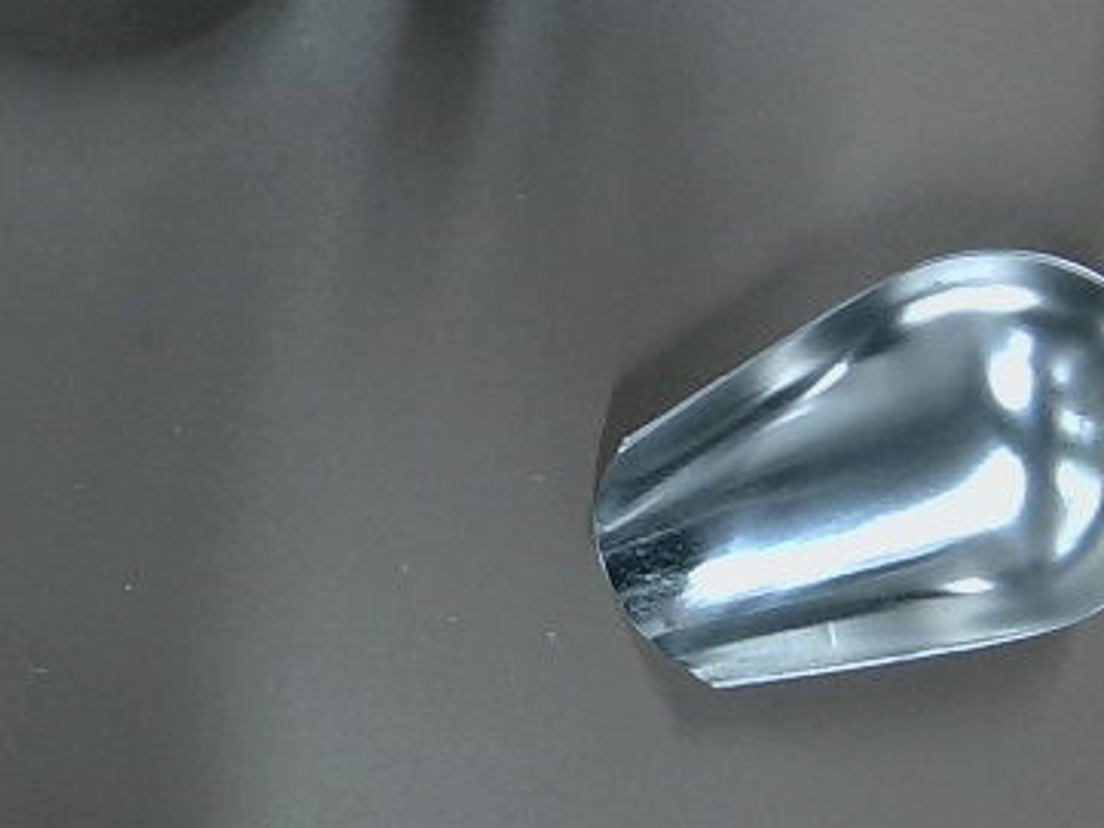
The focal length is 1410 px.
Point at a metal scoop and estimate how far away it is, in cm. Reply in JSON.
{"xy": [955, 462], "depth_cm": 35.9}
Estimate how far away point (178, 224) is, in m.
0.383
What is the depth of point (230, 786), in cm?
37.8
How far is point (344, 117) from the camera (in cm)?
38.6
